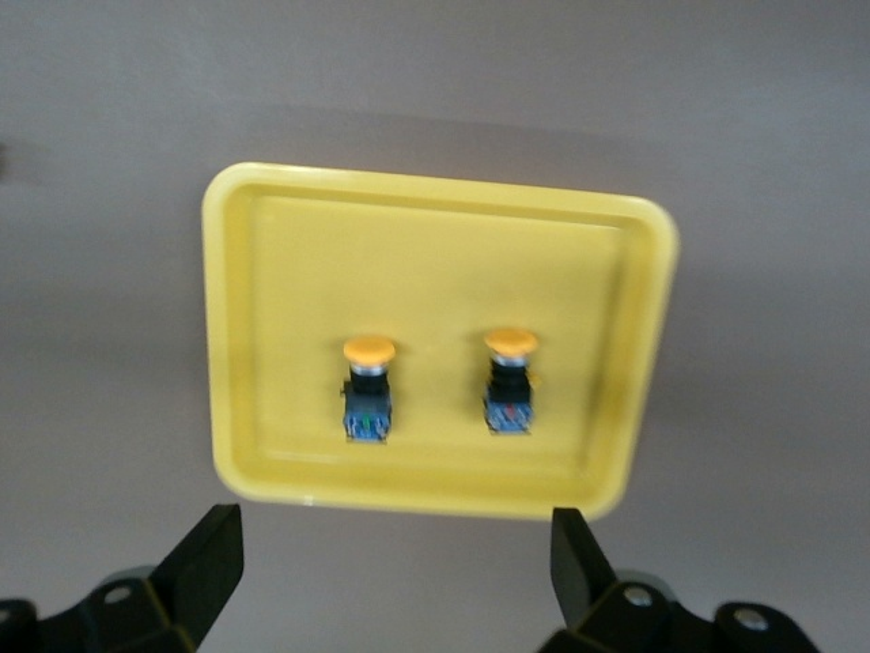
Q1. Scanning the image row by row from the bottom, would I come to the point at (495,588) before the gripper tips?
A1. Yep.

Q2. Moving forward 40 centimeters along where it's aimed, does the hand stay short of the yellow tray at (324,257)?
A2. Nope.

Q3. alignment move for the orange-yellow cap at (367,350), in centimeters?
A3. Left 4.0 centimeters and up 1.6 centimeters.

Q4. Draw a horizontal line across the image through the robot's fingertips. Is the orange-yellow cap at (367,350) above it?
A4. Yep.

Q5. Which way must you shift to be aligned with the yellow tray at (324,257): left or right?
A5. Left.

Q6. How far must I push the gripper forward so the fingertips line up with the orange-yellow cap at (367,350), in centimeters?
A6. 23.8 centimeters.

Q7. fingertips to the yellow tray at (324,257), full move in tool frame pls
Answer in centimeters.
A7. Left 7.2 centimeters, up 8.5 centimeters and forward 24.2 centimeters.

